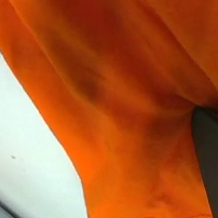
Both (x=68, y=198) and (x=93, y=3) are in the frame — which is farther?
(x=68, y=198)

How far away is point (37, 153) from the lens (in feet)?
0.923

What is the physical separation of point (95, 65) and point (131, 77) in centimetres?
1.4

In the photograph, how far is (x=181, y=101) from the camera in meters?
0.148

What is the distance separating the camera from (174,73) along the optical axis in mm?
139

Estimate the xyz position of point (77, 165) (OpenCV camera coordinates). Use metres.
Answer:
(-0.015, 0.026, 0.196)

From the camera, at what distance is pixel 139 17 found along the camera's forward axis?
0.436 ft

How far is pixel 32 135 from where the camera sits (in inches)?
10.41

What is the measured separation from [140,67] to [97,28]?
20 millimetres

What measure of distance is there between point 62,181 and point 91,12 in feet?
0.557

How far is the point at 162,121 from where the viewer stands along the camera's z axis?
6.03 inches

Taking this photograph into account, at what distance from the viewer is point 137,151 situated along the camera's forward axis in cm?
16.4

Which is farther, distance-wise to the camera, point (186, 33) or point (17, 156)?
point (17, 156)

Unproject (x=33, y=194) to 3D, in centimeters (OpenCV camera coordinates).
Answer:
(-6.2, 7.0, 35.1)

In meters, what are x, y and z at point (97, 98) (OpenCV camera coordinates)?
(-0.004, -0.004, 0.158)

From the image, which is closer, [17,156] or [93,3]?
[93,3]

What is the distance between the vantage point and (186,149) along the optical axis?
16.1cm

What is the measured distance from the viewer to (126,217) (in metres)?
0.197

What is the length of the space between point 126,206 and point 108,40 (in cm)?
7.9
